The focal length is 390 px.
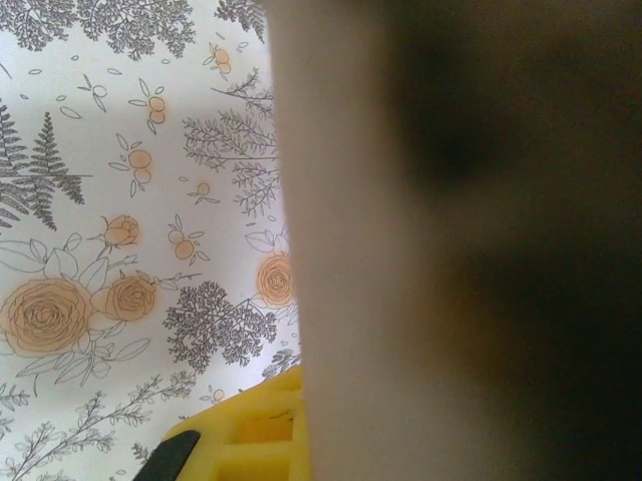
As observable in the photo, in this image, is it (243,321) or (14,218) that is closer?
(14,218)

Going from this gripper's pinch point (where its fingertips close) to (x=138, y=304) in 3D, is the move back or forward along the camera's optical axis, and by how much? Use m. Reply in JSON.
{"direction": "forward", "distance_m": 0.139}

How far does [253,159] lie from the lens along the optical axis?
11.30 inches

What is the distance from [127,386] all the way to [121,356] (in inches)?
0.73

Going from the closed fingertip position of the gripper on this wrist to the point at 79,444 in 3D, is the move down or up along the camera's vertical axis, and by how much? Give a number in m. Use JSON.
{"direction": "down", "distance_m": 0.077}

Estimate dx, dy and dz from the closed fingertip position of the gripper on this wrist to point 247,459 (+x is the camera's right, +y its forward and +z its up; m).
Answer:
(-0.014, -0.035, 0.001)

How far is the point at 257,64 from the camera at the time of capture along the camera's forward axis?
0.290m

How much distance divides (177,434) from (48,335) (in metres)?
0.186

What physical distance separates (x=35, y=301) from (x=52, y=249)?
0.028m

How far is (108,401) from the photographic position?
22.1 centimetres

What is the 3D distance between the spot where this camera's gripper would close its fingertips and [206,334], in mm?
188

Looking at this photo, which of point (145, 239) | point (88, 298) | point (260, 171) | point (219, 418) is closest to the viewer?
point (219, 418)

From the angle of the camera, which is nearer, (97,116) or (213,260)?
(97,116)

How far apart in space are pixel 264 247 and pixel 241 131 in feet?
0.279

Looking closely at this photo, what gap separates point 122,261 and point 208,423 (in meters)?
0.189

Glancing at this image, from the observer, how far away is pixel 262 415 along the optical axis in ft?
0.234

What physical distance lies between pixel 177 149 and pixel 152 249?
0.213 feet

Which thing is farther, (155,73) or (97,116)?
(155,73)

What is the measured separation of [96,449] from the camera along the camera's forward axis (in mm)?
217

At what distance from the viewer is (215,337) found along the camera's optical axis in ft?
0.871

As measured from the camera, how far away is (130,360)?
22.9 cm

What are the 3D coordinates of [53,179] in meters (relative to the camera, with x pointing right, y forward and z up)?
(-0.143, 0.205, 0.032)

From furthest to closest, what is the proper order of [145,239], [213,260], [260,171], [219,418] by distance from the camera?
[260,171]
[213,260]
[145,239]
[219,418]

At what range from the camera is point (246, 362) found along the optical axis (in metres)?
0.282

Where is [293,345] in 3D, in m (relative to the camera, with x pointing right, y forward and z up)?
(-0.025, 0.310, -0.083)

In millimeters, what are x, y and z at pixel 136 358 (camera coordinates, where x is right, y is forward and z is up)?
(-112, 232, -70)

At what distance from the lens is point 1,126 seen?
0.626ft
